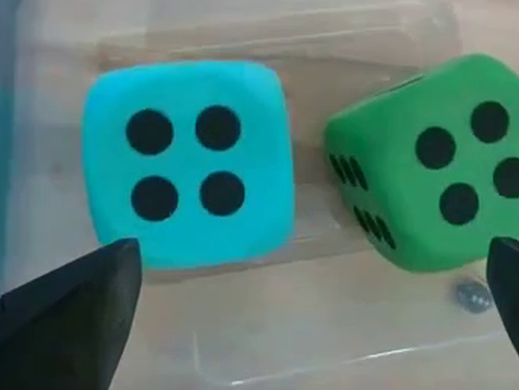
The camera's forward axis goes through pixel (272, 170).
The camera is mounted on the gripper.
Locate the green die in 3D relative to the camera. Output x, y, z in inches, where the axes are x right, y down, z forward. (2.6, -0.3, 7.8)
